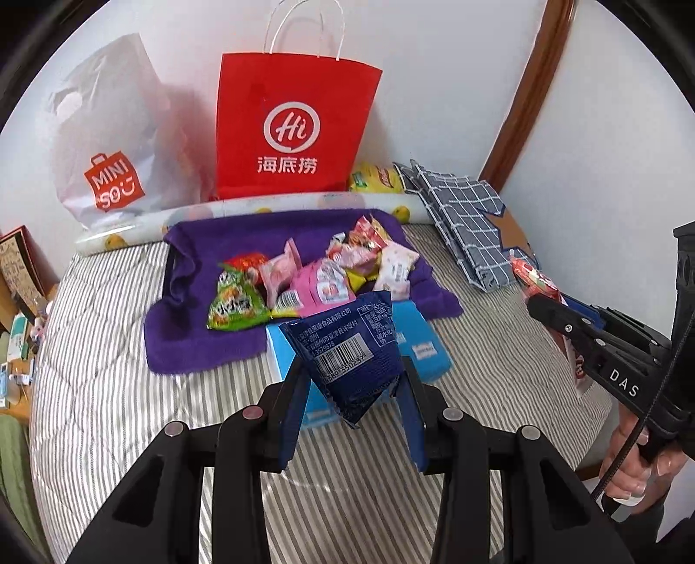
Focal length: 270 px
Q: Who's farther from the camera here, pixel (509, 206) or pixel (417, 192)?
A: pixel (509, 206)
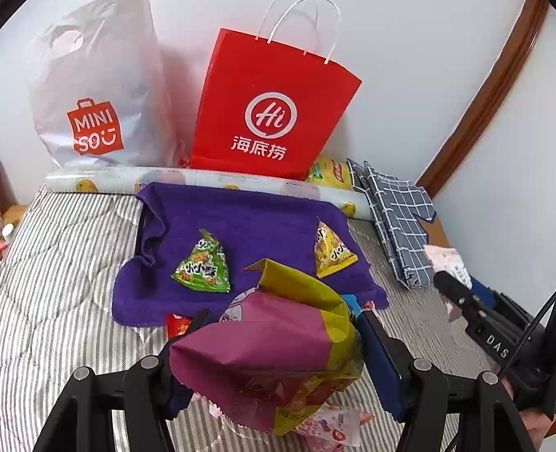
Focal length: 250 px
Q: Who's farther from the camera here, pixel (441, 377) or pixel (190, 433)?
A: pixel (190, 433)
